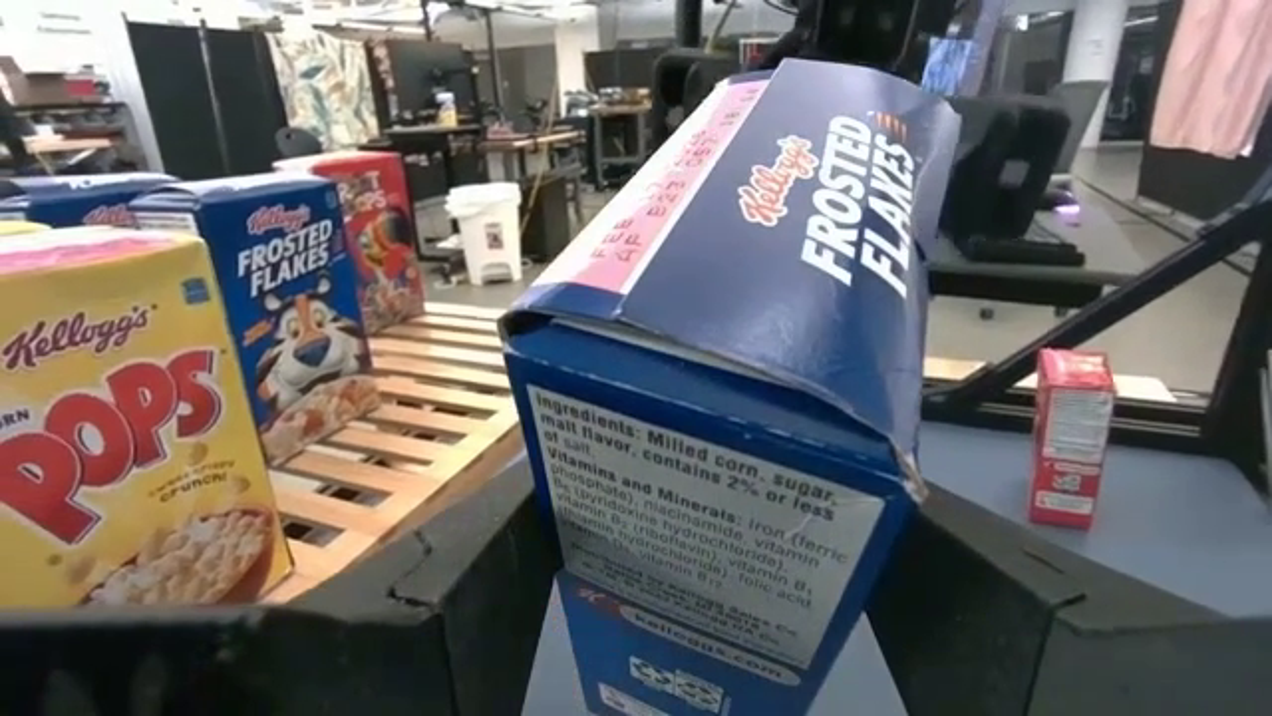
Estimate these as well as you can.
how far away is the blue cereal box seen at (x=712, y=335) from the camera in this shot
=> Maybe 6.6 cm.
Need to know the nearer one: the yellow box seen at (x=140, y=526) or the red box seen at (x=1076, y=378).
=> The yellow box, it seems.
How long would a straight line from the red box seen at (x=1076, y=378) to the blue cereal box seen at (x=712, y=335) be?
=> Best guess: 50.5 cm.
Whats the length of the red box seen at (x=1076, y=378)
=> It comes to about 13.4 cm.
